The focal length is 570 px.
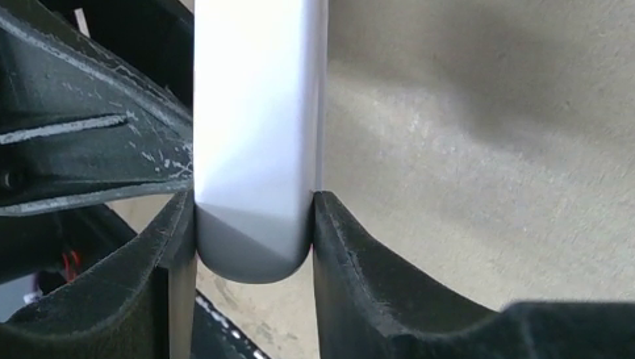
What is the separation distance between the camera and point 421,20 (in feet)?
0.692

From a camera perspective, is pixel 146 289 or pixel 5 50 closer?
pixel 146 289

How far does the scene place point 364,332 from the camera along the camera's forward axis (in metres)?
0.079

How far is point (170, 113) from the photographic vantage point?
0.151 metres

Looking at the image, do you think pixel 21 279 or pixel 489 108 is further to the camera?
pixel 21 279

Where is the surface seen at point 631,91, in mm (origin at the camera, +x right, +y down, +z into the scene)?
(92, -26, 175)

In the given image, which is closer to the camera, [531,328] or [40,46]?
[531,328]

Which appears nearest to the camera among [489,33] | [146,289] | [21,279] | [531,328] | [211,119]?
[531,328]

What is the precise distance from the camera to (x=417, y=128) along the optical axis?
22.3 cm

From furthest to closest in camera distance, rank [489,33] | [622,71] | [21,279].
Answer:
[21,279]
[489,33]
[622,71]

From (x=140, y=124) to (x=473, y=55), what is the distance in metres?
0.117

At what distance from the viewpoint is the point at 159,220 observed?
11.6 cm

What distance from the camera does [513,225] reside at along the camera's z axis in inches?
8.19

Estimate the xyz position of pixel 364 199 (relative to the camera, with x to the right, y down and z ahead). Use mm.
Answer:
(19, 8, 246)

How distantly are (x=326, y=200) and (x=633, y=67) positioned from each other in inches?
4.13

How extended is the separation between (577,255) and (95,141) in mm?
158

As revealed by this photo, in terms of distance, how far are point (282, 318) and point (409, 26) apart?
0.163 m

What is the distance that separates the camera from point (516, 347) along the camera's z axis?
0.042 m

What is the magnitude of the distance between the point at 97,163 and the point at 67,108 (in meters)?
0.018

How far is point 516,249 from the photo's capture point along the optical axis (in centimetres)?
21.0

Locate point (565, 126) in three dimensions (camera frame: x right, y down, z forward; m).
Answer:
(0.078, -0.017, 0.189)

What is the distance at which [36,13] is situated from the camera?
145 mm

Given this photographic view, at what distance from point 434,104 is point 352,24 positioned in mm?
47
